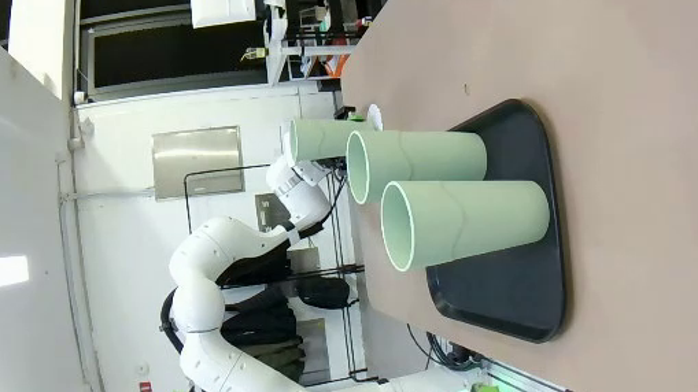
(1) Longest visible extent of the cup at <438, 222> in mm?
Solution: 172 millimetres
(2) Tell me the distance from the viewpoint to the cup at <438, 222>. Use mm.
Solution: 435 millimetres
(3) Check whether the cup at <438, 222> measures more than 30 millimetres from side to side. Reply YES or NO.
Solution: YES
